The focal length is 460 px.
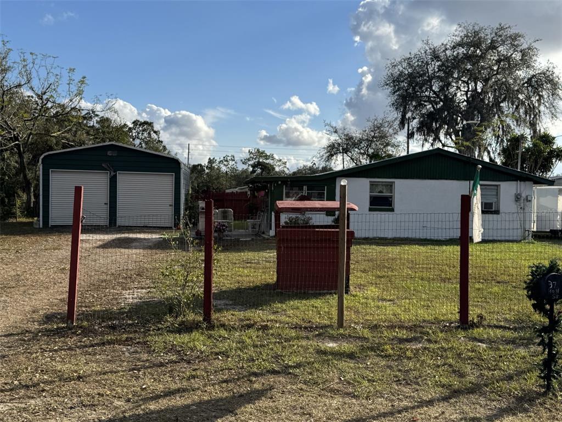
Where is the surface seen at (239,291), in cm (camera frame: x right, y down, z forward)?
(-67, 130, 750)

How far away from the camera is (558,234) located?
20.2 metres

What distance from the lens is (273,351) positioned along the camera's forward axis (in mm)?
4562

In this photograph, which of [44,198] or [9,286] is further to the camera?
[44,198]

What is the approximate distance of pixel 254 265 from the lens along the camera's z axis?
34.2 ft

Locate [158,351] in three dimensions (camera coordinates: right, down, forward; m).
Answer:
(-1.21, 1.39, 4.56)

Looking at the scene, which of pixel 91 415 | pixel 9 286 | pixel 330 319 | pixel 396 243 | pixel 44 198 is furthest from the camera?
pixel 44 198

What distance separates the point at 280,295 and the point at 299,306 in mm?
798

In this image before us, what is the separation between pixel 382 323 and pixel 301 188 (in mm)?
12587

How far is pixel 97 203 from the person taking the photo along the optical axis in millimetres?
19734

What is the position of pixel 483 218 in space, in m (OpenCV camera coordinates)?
(8.15, 0.30, 18.59)

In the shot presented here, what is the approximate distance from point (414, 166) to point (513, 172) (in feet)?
13.0

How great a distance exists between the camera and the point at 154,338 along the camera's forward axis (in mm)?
4938

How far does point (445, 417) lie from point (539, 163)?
33089 mm

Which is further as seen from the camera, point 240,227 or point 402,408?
point 240,227

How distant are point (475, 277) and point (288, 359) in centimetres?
600

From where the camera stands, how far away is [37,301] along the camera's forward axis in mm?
6578

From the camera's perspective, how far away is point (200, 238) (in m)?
16.4

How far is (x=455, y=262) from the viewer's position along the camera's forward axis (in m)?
11.2

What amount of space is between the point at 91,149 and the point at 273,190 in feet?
26.5

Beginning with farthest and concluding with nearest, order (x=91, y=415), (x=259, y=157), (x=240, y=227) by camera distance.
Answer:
(x=259, y=157), (x=240, y=227), (x=91, y=415)

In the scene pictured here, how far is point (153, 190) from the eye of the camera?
66.1 ft
